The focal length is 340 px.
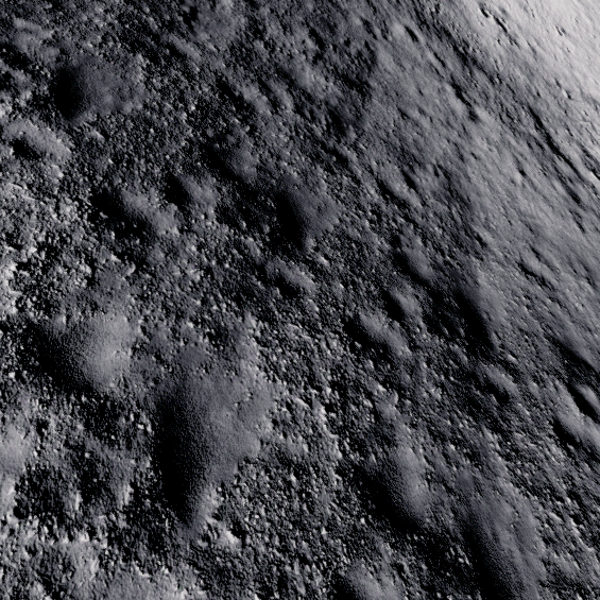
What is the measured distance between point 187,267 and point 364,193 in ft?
14.8

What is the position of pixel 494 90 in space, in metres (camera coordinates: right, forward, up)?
(8.33, 14.37, 8.98)

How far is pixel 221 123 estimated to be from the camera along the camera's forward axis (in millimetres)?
6698

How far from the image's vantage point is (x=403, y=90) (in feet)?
36.3

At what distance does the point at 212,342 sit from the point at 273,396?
1.06 metres

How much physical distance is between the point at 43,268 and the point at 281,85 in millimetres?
6917

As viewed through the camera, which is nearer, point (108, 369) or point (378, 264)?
point (108, 369)

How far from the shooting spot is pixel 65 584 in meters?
2.92

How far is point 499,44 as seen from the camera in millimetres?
16796

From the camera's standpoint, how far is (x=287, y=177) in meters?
6.77

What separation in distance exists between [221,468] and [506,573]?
12.6ft

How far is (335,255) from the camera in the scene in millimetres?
6179

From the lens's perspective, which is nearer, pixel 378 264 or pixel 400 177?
pixel 378 264

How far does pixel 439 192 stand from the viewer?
8891 millimetres

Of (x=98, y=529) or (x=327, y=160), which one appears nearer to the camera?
(x=98, y=529)

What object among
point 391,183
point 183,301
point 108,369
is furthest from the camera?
point 391,183

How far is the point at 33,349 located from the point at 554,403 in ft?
26.5

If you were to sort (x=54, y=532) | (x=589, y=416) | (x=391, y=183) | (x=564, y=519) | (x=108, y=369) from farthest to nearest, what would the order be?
1. (x=391, y=183)
2. (x=589, y=416)
3. (x=564, y=519)
4. (x=108, y=369)
5. (x=54, y=532)

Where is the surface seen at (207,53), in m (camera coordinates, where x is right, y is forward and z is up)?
(-2.07, 7.50, 5.52)

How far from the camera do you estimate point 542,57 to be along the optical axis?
1784 centimetres

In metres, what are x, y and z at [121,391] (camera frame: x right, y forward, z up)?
(-1.96, 3.75, -1.00)

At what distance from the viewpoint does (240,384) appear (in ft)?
14.2

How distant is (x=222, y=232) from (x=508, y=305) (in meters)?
6.30
